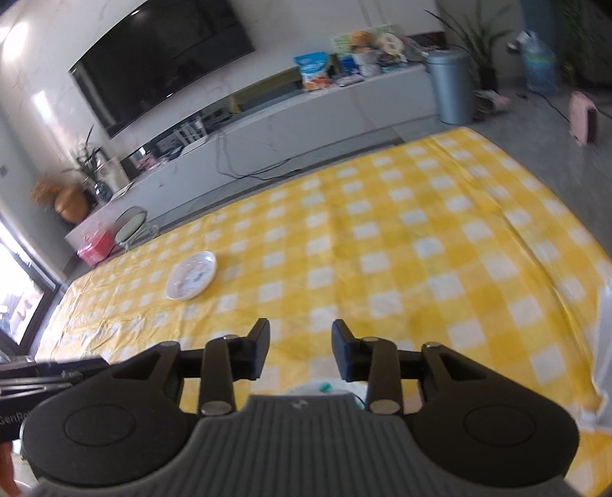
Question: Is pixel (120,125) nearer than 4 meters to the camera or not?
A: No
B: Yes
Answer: B

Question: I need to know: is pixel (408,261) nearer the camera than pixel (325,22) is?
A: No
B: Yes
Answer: B

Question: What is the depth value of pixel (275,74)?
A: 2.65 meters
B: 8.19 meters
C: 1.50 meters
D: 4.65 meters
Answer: C

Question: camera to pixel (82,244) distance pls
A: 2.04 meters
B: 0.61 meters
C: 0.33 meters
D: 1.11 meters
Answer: A

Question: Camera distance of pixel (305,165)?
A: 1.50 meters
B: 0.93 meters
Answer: A

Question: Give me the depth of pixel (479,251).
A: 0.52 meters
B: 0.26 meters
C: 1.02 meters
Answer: B

